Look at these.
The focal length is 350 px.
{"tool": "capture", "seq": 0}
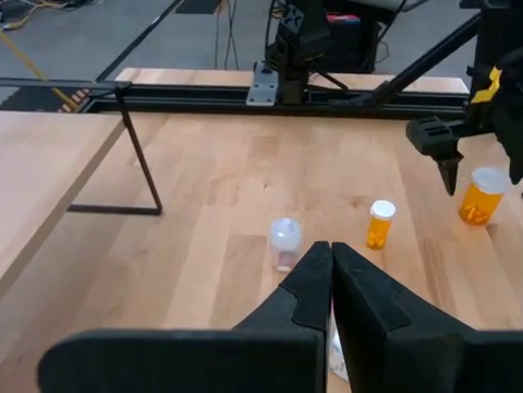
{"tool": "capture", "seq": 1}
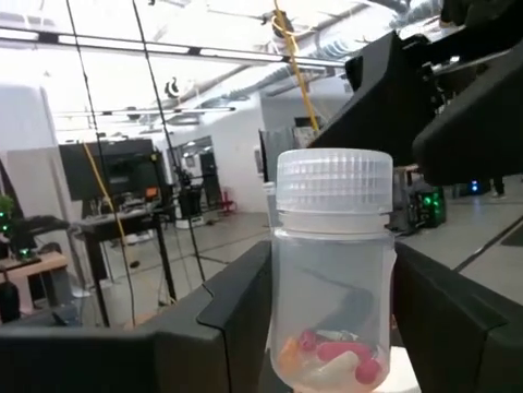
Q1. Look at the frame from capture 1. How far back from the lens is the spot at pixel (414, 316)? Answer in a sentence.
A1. I'd say 8.0 cm.

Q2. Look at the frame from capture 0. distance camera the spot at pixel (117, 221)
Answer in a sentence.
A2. It's roughly 47.5 cm from the lens.

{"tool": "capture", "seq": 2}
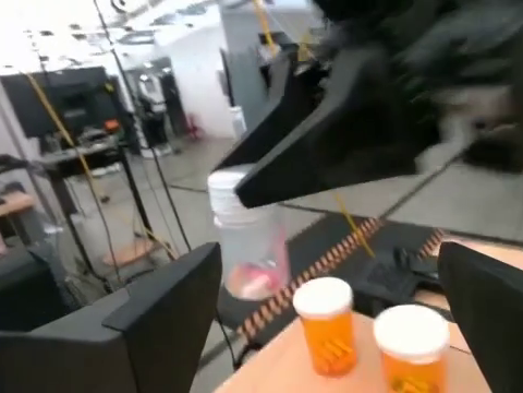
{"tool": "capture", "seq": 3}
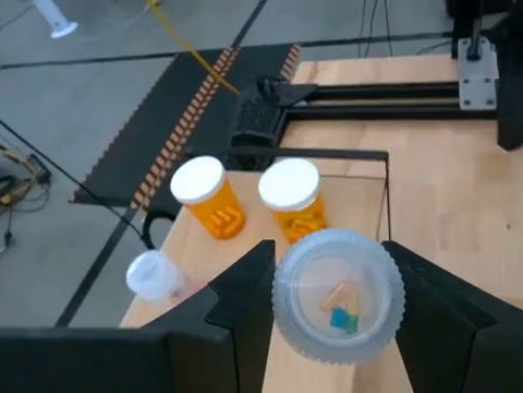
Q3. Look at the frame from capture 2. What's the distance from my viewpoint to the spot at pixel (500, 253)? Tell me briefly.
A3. Approximately 59.0 cm.

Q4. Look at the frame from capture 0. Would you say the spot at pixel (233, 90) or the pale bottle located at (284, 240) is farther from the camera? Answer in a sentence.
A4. The spot at pixel (233, 90) is the more distant one.

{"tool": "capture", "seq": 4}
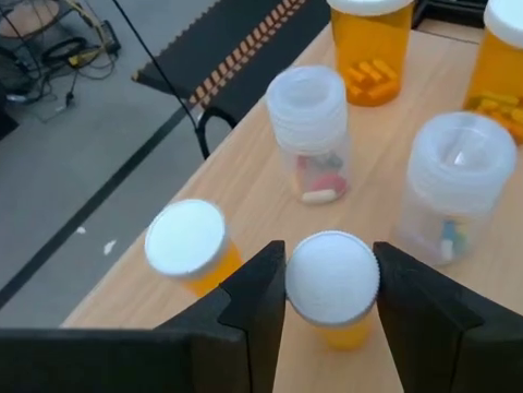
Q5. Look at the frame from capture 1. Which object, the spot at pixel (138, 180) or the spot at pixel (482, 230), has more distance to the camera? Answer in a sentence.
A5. It's the spot at pixel (482, 230).

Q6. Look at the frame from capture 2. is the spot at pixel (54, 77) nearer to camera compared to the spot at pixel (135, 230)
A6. Yes.

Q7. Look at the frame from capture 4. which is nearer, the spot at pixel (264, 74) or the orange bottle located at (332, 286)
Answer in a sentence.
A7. It's the orange bottle located at (332, 286).

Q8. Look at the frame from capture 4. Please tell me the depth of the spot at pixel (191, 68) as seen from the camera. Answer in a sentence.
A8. The spot at pixel (191, 68) sits about 192.8 cm away.

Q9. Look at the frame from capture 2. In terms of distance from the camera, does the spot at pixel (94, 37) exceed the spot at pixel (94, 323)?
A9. Yes.

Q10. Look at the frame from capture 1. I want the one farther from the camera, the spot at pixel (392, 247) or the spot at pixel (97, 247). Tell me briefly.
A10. The spot at pixel (97, 247), by depth.

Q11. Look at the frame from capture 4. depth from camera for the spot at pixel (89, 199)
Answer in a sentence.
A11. It's roughly 158.2 cm from the lens.

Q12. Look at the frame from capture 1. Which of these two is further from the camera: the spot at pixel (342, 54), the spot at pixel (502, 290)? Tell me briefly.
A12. Farther: the spot at pixel (342, 54)

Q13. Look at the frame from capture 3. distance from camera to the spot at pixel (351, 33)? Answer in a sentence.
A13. I'd say 228.9 cm.

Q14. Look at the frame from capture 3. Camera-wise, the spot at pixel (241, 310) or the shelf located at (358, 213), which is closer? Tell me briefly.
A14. The spot at pixel (241, 310), it seems.

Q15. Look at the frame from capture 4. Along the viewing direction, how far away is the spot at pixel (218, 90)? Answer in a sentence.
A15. That's 177.6 cm.

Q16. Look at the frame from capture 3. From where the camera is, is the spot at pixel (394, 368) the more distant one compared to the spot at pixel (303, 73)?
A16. No.

